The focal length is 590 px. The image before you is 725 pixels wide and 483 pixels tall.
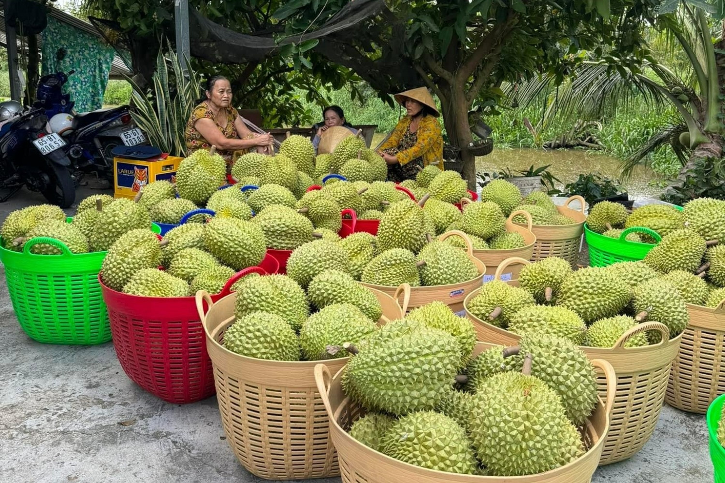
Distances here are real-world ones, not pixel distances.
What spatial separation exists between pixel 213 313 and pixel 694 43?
5.69 meters

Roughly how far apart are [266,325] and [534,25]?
449 centimetres

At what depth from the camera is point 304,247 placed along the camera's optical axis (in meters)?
2.52

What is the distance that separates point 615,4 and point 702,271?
104 inches

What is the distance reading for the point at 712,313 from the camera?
7.87ft

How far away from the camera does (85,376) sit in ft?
9.02

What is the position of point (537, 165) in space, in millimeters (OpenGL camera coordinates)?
(4018, 1751, -13633)

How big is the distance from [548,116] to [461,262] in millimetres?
6158

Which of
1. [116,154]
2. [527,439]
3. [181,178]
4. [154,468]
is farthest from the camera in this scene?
[116,154]

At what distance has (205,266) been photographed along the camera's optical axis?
251cm

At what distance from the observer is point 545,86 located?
8172 mm

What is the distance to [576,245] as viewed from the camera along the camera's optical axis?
390 centimetres

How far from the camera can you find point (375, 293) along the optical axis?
2314 millimetres

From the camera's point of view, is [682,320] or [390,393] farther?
[682,320]

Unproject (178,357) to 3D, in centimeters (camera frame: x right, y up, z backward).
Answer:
(-74, -47, -239)

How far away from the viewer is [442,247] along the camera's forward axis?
2666mm

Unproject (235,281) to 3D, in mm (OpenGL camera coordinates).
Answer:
(-519, -165, -2418)

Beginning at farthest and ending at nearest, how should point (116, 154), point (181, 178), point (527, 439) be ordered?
point (116, 154) > point (181, 178) > point (527, 439)

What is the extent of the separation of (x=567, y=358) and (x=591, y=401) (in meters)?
0.13

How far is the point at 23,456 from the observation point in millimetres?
2158

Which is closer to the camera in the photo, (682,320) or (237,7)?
(682,320)

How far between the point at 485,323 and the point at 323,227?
1303mm

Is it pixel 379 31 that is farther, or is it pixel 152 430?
pixel 379 31
